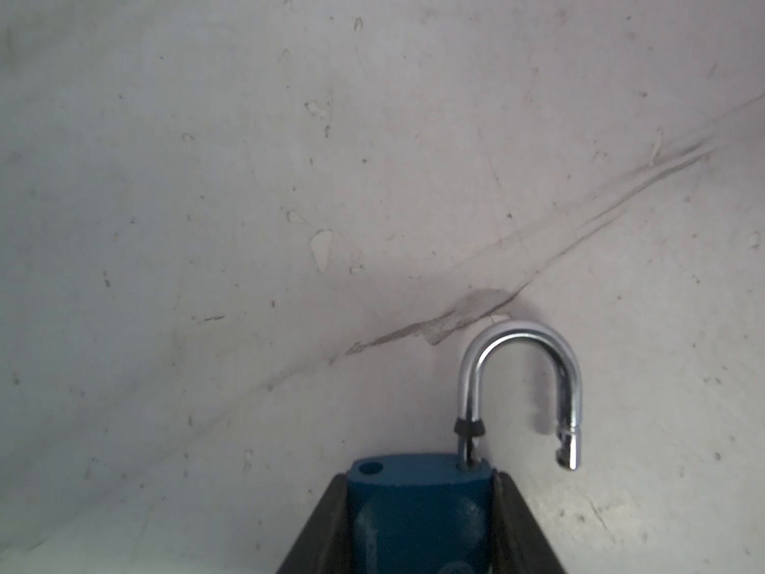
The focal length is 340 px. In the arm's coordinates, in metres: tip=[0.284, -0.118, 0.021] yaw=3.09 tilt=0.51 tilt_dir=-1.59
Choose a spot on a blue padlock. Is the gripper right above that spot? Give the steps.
Blue padlock: at (419, 499)
Where the gripper would land: (420, 498)
Gap right in the picture ≈ 0.000 m
Gap up in the picture ≈ 0.006 m
Picture right, in the arm's axes = (cos(yaw), sin(yaw)) = (cos(3.09), sin(3.09)) = (-0.999, 0.052)
Picture up, in the arm's axes = (-sin(yaw), cos(yaw)) = (-0.052, -0.999)
Move = gap right · picture right + gap up · picture up = 0.000 · (-0.999, 0.052) + 0.006 · (-0.052, -0.999) = (0.000, -0.006) m
New position = tip + move = (0.284, -0.118) + (0.000, -0.006) = (0.284, -0.124) m
Distance to move = √(0.000² + (-0.006)²) = 0.006 m
Lined up (within 0.02 m)? 0.006 < 0.02, so yes
